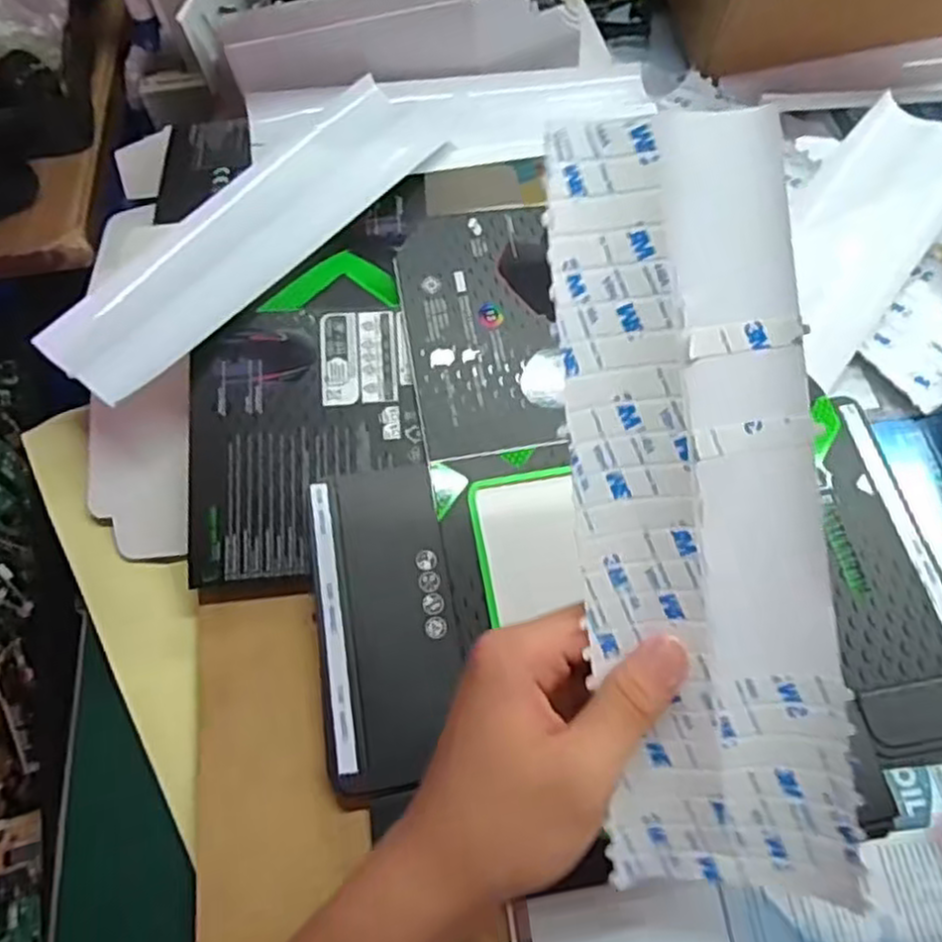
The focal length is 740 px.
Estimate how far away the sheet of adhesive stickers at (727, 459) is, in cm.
26.4
